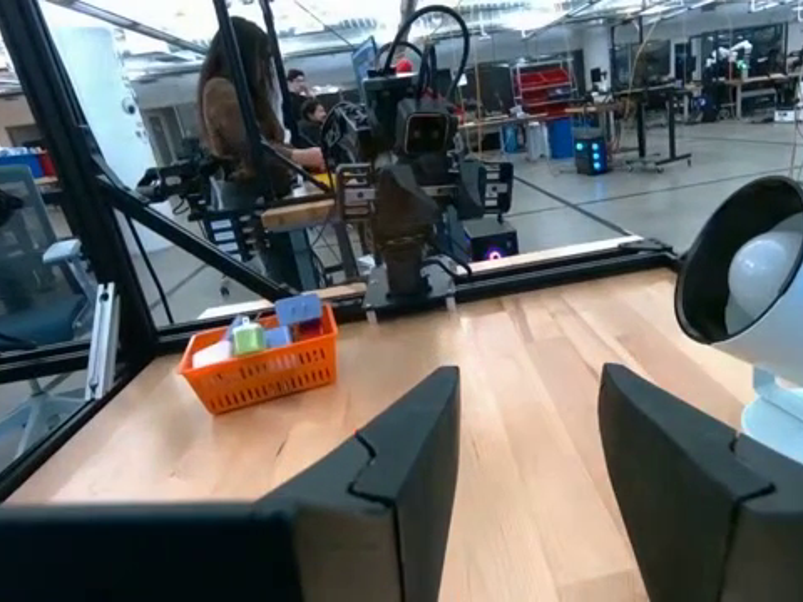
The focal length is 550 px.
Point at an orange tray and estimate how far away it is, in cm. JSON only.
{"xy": [243, 382], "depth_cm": 52.2}
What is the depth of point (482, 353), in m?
0.589
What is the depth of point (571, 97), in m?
5.574
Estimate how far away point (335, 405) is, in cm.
52.5
